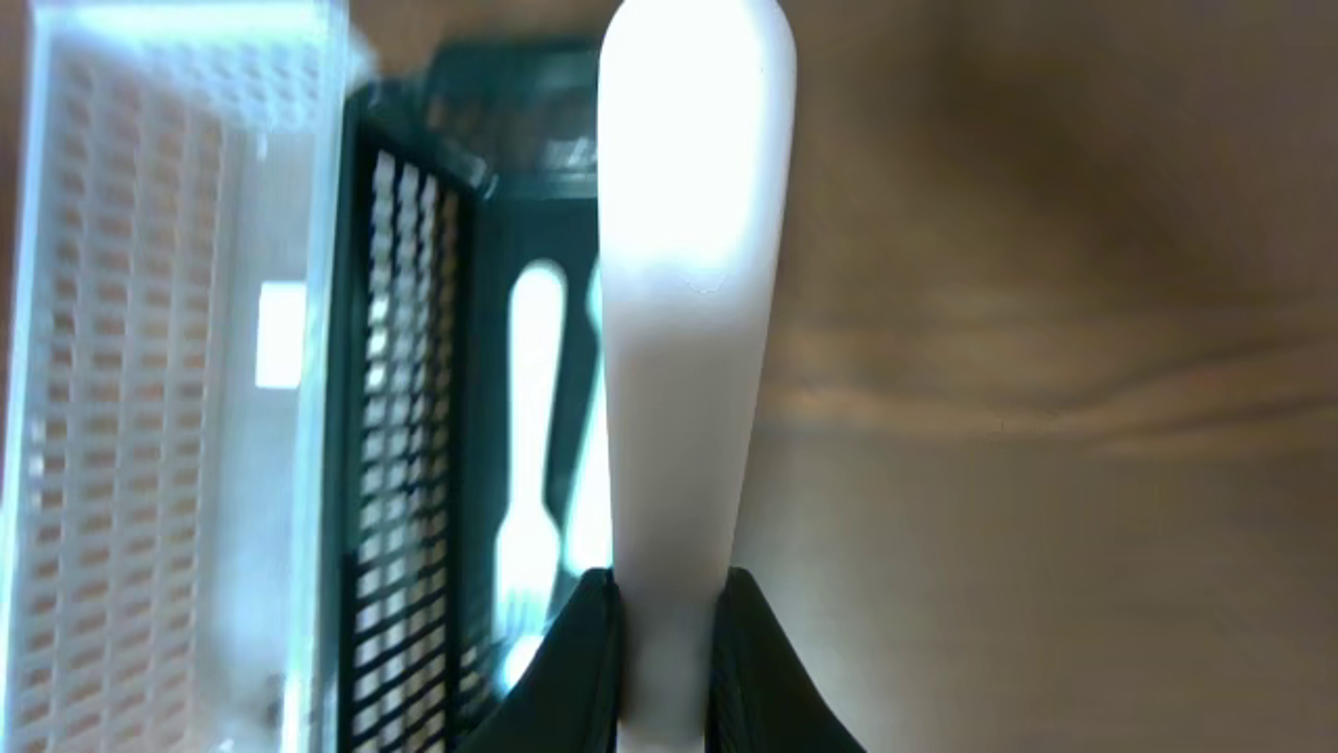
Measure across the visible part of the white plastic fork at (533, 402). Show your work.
Physical size ≈ 16.7 cm
Endpoints: (524, 635), (539, 263)
Size in pixels = √((539 - 524)² + (635 - 263)²) = 372 px
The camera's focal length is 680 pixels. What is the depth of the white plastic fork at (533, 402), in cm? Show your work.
Distance = focal length × physical size / size in pixels = 680 × 16.7 / 372 = 30.5 cm
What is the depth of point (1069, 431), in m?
0.275
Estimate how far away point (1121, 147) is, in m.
0.274
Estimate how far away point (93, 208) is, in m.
0.256
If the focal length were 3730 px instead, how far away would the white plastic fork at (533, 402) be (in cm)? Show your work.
Distance = focal length × physical size / size in pixels = 3730 × 16.7 / 372 = 167.4 cm
